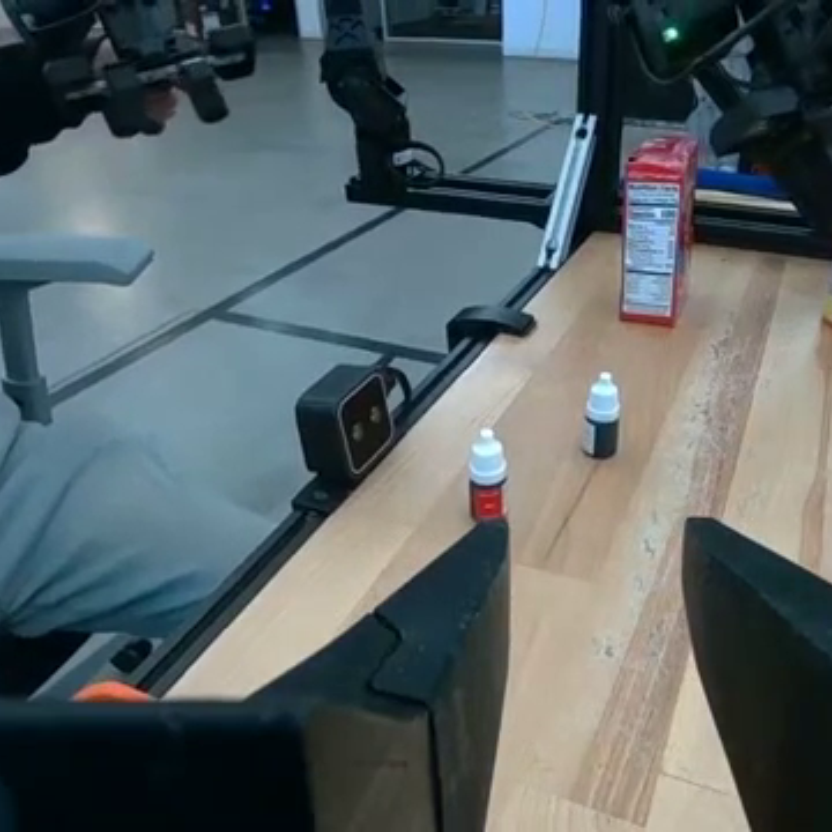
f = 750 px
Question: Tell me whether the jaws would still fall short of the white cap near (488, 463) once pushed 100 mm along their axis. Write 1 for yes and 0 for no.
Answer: 1

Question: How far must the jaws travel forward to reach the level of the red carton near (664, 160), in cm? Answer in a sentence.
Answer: Projected onto the approach axis, the distance from the fingertips to the red carton near (664, 160) comes to 43 cm.

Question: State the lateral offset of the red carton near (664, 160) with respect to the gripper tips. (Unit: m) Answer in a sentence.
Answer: In the left-right direction, the red carton near (664, 160) is displaced from the claw by 0.09 m to the right.

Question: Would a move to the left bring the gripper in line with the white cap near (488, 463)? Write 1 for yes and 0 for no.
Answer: 1

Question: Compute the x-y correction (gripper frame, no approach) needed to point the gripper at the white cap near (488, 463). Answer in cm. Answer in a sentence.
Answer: The alignment correction needed for the white cap near (488, 463) in the gripper's own frame is 3 cm to the left and 9 cm down.

